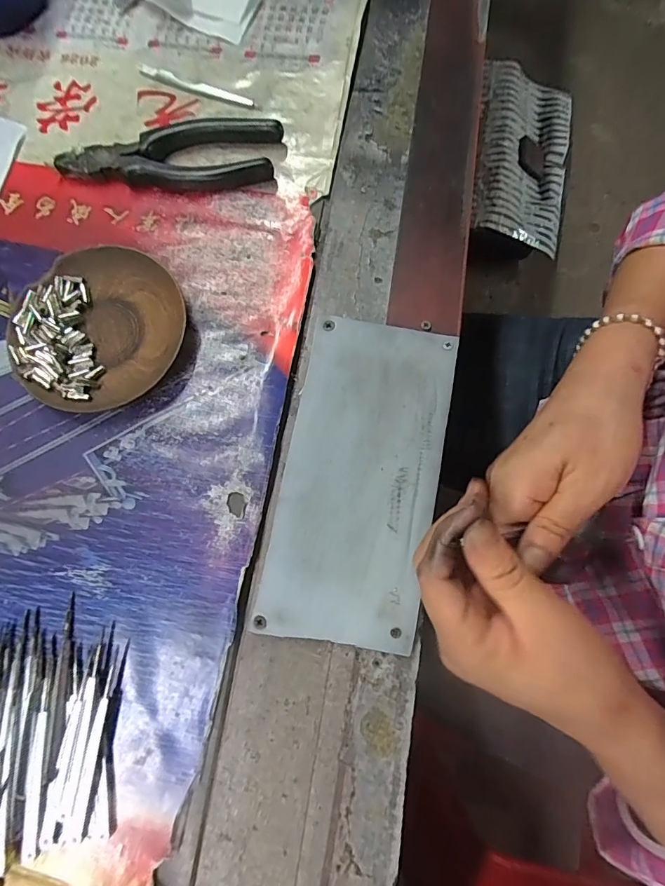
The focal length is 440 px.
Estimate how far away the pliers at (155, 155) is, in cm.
33.0
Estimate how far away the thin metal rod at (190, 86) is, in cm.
35.0
